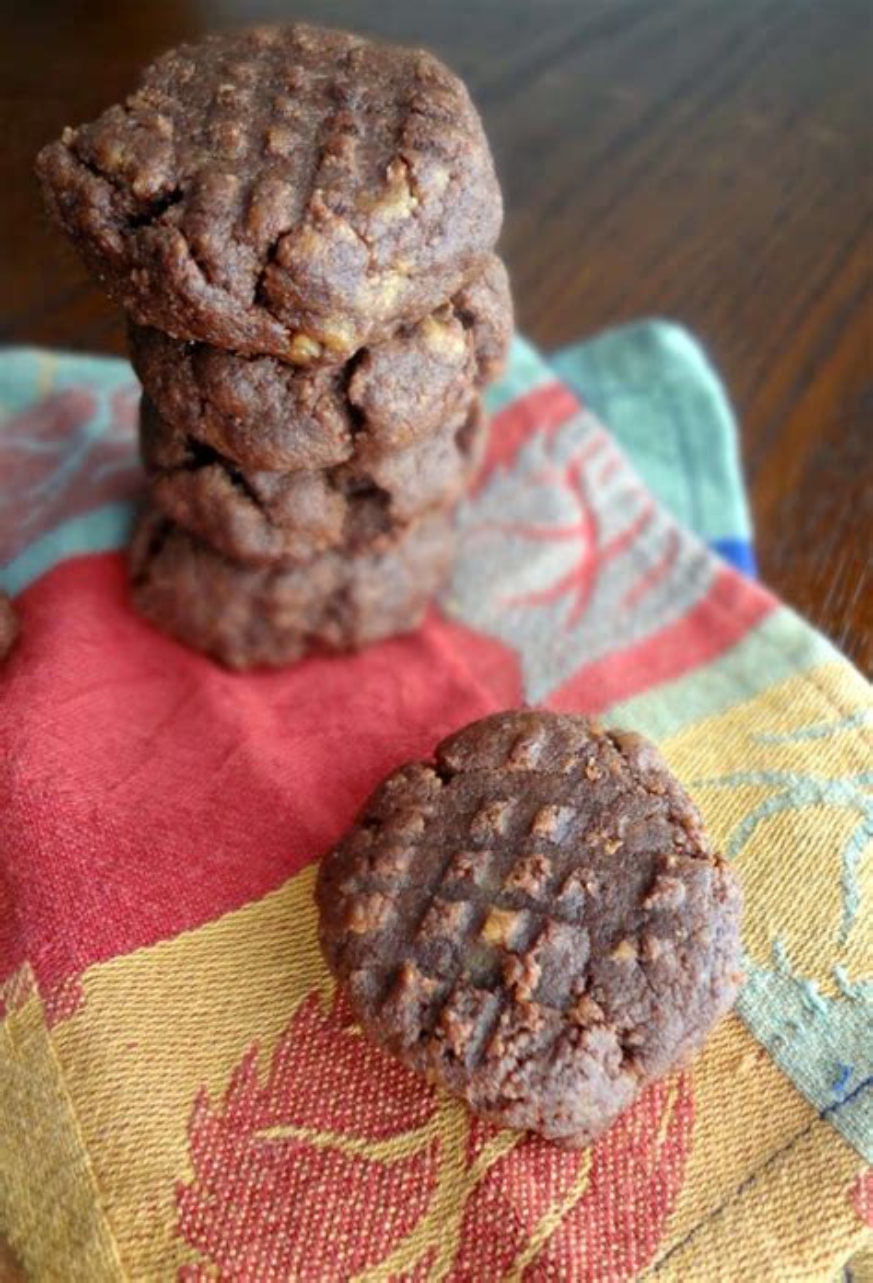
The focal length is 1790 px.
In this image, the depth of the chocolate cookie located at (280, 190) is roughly 226 mm.
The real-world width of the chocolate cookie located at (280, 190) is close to 58 mm.
